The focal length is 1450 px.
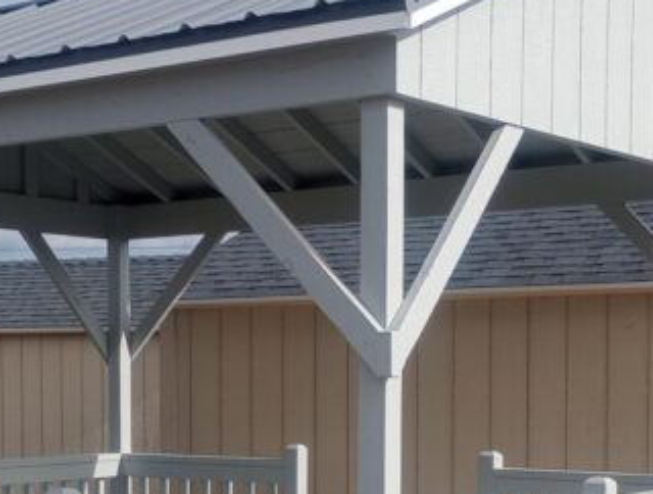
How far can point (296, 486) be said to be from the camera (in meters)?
7.16

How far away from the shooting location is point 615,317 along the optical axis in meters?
8.12

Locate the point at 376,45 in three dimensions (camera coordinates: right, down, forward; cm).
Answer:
(13, -55, 413)

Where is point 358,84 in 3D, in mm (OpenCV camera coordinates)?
(85, -451, 4156)

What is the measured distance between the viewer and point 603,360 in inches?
320

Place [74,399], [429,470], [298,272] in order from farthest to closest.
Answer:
[74,399] → [429,470] → [298,272]

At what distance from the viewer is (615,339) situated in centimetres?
811

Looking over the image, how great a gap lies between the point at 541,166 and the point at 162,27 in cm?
273

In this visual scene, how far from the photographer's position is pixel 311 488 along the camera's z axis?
8920mm

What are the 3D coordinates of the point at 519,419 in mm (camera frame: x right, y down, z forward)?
(1090, 979, 8316)

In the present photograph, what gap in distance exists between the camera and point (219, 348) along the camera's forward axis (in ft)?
30.9

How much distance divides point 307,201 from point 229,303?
1990mm

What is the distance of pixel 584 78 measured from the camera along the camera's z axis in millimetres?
5099

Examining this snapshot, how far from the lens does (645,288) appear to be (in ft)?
25.9

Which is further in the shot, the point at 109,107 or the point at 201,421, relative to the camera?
the point at 201,421

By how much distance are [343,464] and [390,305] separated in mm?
4875

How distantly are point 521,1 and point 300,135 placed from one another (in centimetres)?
212

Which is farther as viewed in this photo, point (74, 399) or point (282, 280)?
point (74, 399)

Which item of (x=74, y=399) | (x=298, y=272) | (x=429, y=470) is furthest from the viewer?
(x=74, y=399)

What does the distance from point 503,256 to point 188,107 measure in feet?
14.4

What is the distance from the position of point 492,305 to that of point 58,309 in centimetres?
514

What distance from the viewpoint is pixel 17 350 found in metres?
12.4

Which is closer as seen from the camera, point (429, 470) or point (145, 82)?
point (145, 82)
